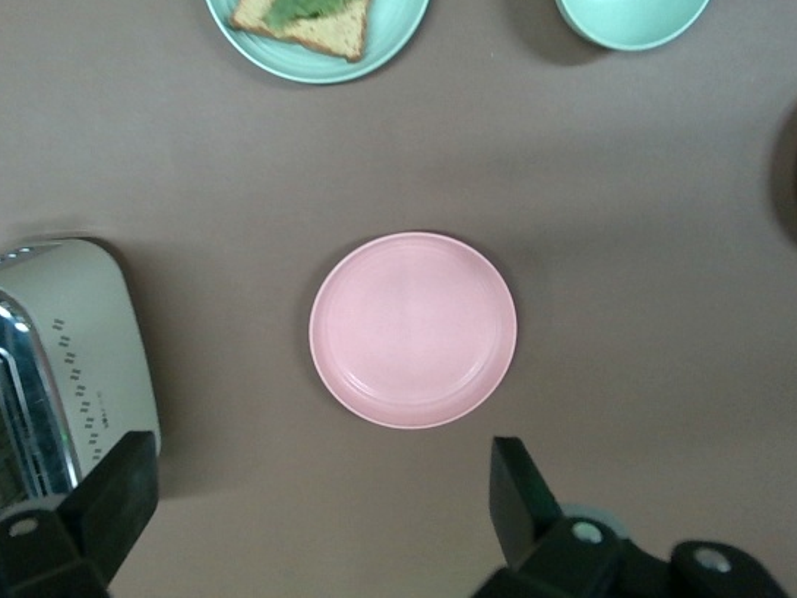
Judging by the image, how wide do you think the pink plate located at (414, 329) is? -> Something like 0.202 m.
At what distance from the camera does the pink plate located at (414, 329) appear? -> I'd estimate 0.563 m.
